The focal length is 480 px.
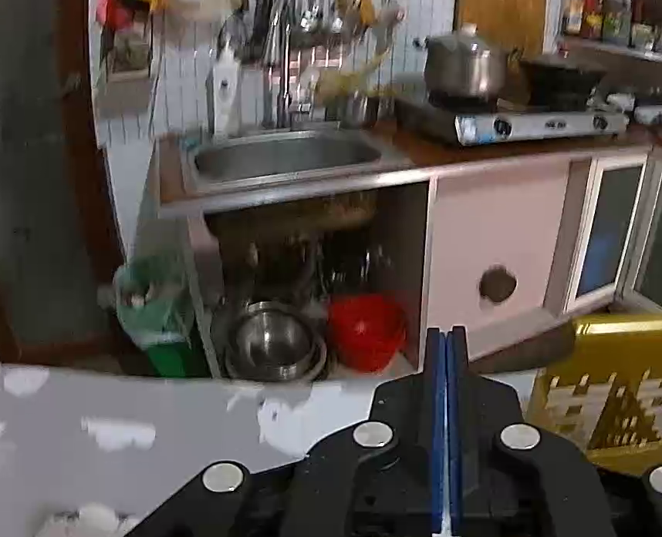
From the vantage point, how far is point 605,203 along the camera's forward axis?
1.347 m

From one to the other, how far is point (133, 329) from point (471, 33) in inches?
47.79

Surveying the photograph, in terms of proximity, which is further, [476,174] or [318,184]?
[476,174]

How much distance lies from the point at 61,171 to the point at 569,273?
1.666 m

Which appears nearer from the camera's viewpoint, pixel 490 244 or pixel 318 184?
pixel 318 184

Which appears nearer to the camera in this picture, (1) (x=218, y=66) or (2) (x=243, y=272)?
(1) (x=218, y=66)

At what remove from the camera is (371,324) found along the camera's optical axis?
53.36 inches

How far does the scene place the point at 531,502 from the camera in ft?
0.206

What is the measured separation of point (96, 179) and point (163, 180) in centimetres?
50.4

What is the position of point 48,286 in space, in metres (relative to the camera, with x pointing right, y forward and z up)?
(-0.984, 1.430, -0.084)

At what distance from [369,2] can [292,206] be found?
28.61 inches

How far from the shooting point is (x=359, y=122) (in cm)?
139.0

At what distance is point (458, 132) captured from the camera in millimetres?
1105

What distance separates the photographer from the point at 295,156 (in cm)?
115.0

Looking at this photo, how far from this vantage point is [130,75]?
3.502 feet

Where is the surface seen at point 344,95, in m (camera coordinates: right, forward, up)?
(0.028, 1.412, 0.530)

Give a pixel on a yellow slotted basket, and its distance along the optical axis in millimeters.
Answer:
[646, 398], 292 millimeters

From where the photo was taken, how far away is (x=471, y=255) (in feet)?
4.236

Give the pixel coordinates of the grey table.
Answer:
[59, 475]
